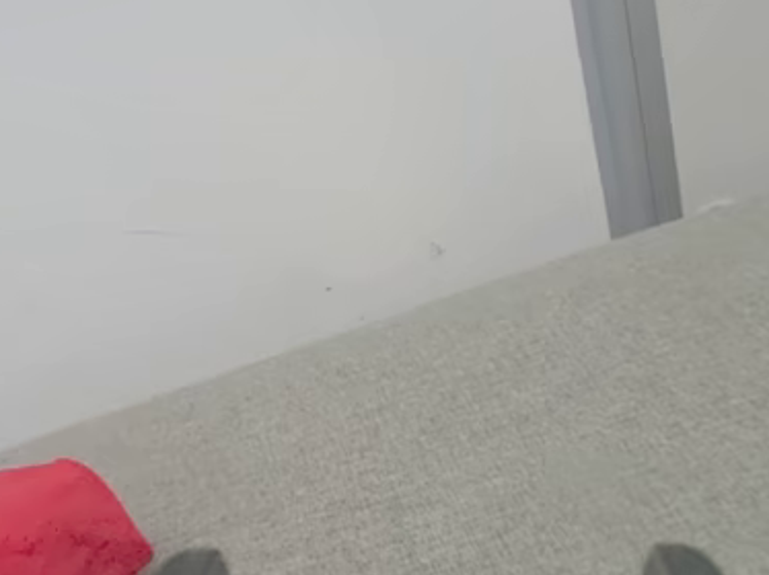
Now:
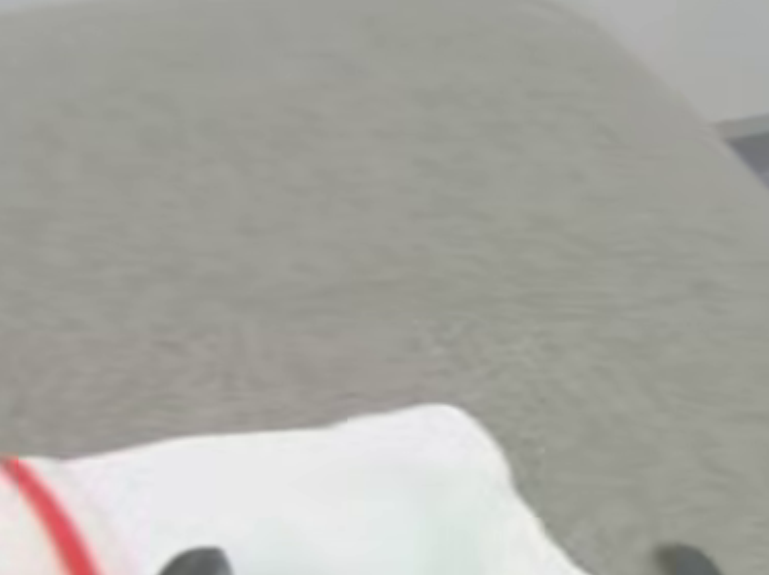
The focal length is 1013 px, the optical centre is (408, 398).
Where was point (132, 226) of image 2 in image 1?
[711, 373]
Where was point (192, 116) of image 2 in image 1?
[714, 296]
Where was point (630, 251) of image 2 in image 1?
out of view
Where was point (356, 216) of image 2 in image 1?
out of view
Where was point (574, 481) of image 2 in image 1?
out of view
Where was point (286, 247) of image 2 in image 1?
out of view
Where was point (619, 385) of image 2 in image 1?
out of view
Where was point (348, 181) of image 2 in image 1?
out of view
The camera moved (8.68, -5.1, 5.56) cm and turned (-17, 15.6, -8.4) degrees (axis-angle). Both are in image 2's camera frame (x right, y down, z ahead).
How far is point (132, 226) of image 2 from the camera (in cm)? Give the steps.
Same point in image 1: (711, 373)
Lens distortion: small
Without the rotation = (711, 373) rotated by (17, -15.6, 8.4) degrees = (456, 94)
Shift in x = 456 - 132 = 324 px
Pixels from centre = 456 - 408 = 48 px
Depth = (focal length · move right - pixels from centre · move ahead) / shift = (1013 · 8.68 - 48 · 5.56) / 324 = (8792.84 - 266.88) / 324 = 8525.96 / 324 = 26.3 cm
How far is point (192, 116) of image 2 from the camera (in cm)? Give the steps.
Same point in image 1: (714, 296)
Lens distortion: small
Without the rotation = (714, 296) rotated by (17, -15.6, 8.4) degrees = (474, 14)
Shift in x = 474 - 192 = 282 px
Pixels from centre = 474 - 408 = 66 px
Depth = (focal length · move right - pixels from centre · move ahead) / shift = (1013 · 8.68 - 66 · 5.56) / 282 = (8792.84 - 366.96) / 282 = 8425.88 / 282 = 29.9 cm
